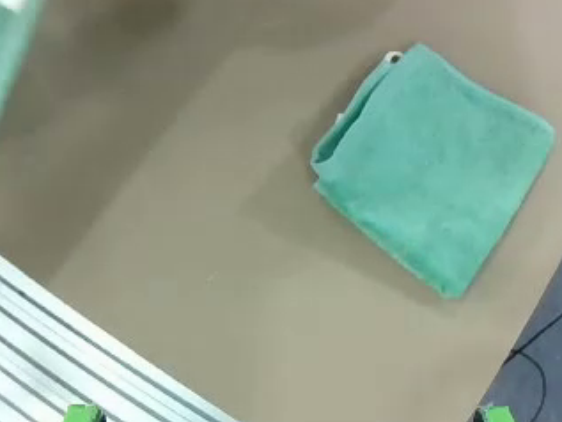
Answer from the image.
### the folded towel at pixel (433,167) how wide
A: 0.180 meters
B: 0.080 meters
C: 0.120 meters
A

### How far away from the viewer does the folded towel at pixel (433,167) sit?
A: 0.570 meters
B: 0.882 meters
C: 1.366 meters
A

